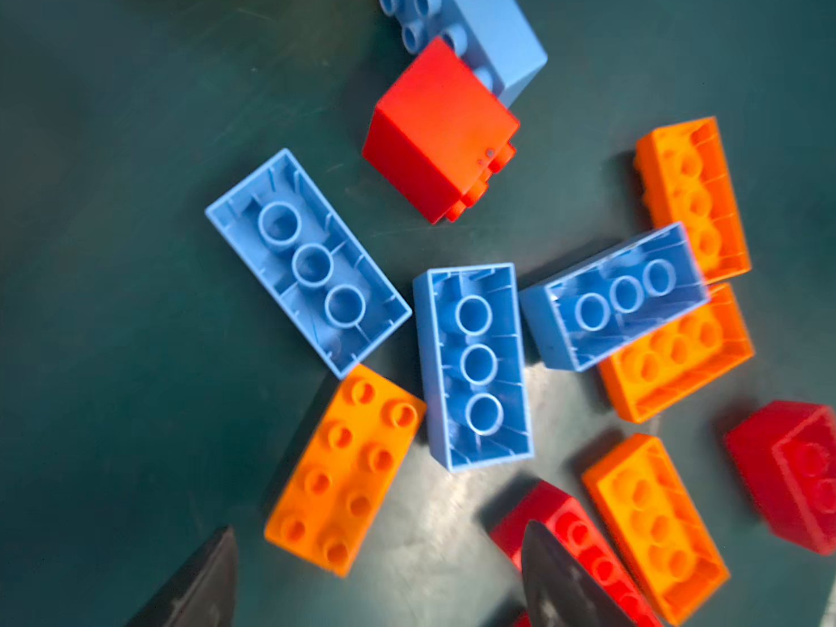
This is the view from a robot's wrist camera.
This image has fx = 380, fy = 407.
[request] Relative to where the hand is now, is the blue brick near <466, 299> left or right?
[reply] Right for the blue brick near <466, 299>.
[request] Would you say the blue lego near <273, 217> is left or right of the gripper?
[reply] Easy: left.
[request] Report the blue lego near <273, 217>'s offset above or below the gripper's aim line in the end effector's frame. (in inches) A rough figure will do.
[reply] Looks like 2in up.
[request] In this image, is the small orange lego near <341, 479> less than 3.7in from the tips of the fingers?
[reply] yep
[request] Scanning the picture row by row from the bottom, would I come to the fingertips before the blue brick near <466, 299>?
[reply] Yep.
